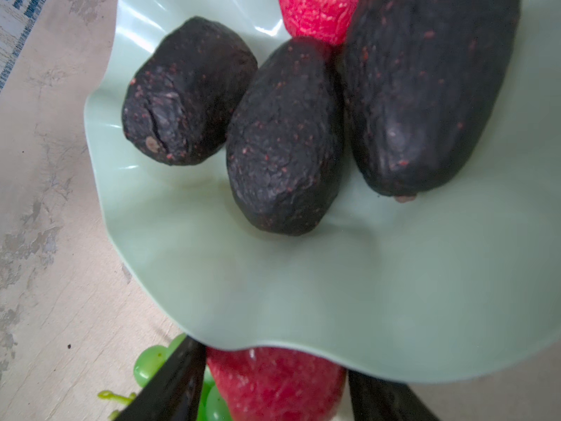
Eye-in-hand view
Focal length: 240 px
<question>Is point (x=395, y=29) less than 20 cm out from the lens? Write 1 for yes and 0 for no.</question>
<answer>1</answer>
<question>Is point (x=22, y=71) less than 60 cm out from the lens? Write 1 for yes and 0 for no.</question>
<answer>1</answer>
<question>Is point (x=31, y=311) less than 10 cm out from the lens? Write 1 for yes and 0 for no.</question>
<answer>0</answer>
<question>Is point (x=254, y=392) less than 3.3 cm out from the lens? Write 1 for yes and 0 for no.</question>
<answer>0</answer>
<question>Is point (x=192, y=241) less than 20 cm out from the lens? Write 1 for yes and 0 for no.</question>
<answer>1</answer>
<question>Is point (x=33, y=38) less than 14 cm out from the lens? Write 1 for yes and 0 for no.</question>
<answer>0</answer>
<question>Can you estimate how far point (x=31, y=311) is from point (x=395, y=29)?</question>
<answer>32.8 cm</answer>
